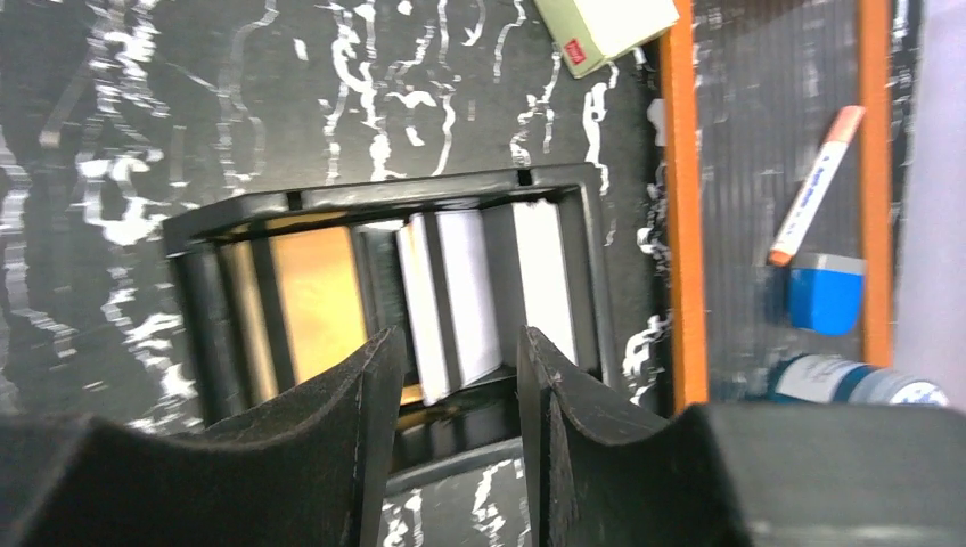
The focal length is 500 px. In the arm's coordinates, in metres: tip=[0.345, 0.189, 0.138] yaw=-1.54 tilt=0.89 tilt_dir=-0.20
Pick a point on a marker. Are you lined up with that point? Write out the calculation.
Marker: at (843, 130)
Where the gripper would land, going straight down: (413, 313)
Error right in the picture ≈ 0.295 m
Error up in the picture ≈ 0.113 m
Picture right, in the arm's axes = (cos(yaw), sin(yaw)) = (cos(-1.54), sin(-1.54)) = (0.031, -1.000)
Picture up, in the arm's axes = (-sin(yaw), cos(yaw)) = (1.000, 0.031)
Move = error right × picture right + error up × picture up = 0.295 × (0.031, -1.000) + 0.113 × (1.000, 0.031) = (0.122, -0.291) m
Target = tip + move = (0.345, 0.189) + (0.122, -0.291) = (0.467, -0.102) m
Distance to move = √(0.122² + (-0.291)²) = 0.316 m
Lined up (within 0.02 m)? 0.316 ≥ 0.02, so no
